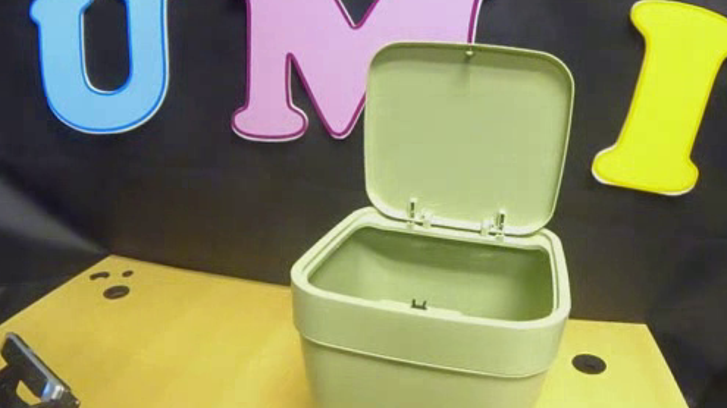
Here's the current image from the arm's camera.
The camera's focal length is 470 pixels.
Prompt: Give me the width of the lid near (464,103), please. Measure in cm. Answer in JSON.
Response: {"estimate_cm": 18.8}

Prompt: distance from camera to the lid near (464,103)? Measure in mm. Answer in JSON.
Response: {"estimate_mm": 406}

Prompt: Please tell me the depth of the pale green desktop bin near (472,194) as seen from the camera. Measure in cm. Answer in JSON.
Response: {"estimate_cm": 44.5}

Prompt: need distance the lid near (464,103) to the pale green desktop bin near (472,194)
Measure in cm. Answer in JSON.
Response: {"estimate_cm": 9.8}

